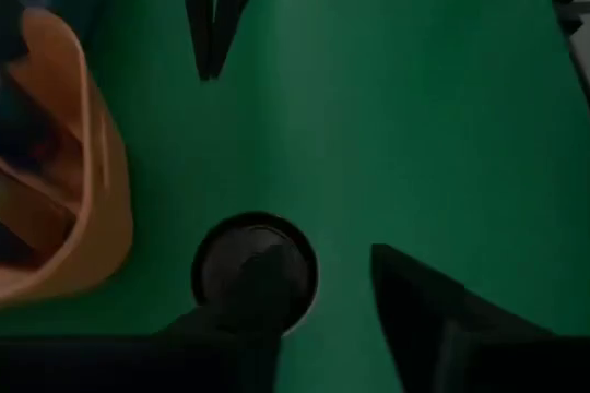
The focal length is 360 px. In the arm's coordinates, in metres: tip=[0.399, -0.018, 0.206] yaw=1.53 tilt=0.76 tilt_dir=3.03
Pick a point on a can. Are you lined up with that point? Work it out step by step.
Can: at (3, 225)
Going straight down, the gripper lands at: (291, 317)
Gap right in the image ≈ -0.157 m
Gap up in the image ≈ 0.035 m
Image right, in the arm's axes = (cos(yaw), sin(yaw)) = (cos(1.53), sin(1.53)) = (0.041, 0.999)
Image up, in the arm's axes = (-sin(yaw), cos(yaw)) = (-0.999, 0.041)
Move = gap right × image right + gap up × image up = -0.157 × (0.041, 0.999) + 0.035 × (-0.999, 0.041) = (-0.041, -0.155) m
New position = tip + move = (0.399, -0.018) + (-0.041, -0.155) = (0.358, -0.173) m
Distance to move = √((-0.041)² + (-0.155)²) = 0.160 m
Lined up (within 0.02 m)? 0.160 ≥ 0.02, so no
